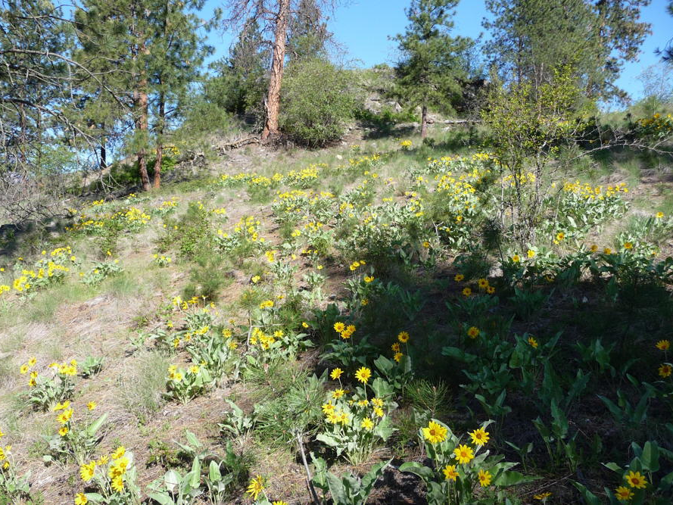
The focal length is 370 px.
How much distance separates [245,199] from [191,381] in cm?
720

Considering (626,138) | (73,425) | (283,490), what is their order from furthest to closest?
(626,138) > (73,425) > (283,490)

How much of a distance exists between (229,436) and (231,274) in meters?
3.20

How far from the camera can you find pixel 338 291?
4.52 metres

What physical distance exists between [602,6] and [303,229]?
64.0 ft

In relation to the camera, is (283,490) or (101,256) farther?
(101,256)

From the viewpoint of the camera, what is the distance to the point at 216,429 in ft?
8.94

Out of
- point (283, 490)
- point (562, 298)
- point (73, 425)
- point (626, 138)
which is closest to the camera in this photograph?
point (283, 490)

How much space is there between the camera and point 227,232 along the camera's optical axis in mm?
7258

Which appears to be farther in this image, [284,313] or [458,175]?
[458,175]

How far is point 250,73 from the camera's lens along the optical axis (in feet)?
59.3

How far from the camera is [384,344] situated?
10.6 feet

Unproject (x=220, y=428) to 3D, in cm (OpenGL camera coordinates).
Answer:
(-82, -124, -263)

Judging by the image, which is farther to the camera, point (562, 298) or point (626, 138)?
point (626, 138)

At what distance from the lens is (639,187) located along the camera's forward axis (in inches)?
252

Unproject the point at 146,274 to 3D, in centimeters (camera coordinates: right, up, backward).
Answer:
(-302, -35, -591)

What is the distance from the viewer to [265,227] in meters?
7.47

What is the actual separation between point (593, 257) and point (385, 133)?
14030 mm

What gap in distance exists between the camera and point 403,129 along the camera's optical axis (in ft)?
55.4

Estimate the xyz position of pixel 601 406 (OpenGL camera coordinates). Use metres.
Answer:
(1.66, -0.96, -2.34)

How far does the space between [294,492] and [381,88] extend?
2149 cm

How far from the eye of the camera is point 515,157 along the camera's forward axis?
4739 millimetres

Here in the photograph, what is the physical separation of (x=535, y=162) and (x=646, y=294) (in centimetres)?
235
